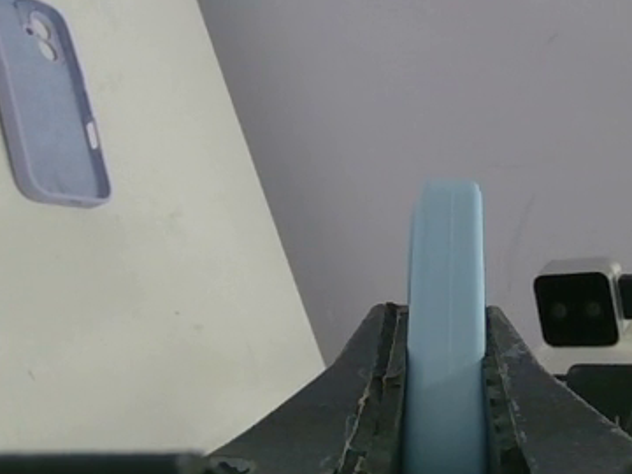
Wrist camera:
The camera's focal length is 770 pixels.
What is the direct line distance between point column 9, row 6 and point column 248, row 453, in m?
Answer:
Just about 0.540 m.
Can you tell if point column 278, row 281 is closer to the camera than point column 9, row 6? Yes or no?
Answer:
No
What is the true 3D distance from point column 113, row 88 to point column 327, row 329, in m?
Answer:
Around 0.340 m.
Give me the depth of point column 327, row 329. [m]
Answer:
It's 0.838 m away.
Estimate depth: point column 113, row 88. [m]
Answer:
Looks like 0.641 m.
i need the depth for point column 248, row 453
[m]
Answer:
Around 0.078 m.
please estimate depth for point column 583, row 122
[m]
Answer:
0.719 m or so.
